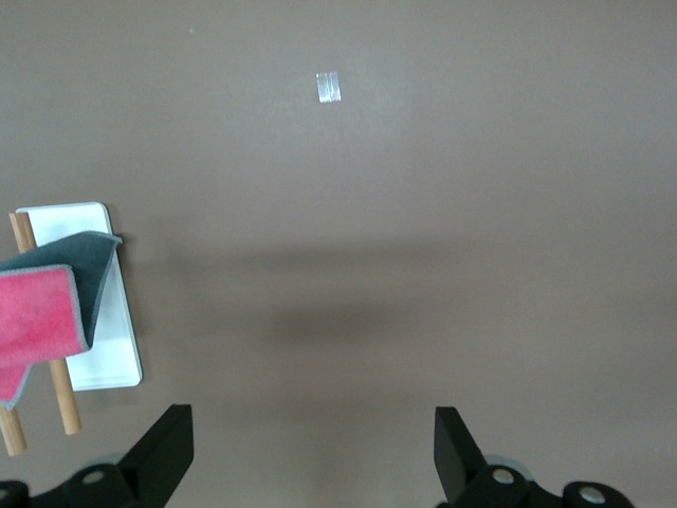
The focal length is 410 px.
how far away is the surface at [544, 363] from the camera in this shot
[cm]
54.8 centimetres.
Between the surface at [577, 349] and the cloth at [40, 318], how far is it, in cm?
62.9 centimetres.
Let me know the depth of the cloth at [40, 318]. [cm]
39.5 centimetres.
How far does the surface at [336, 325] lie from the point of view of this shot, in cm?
53.2 centimetres.
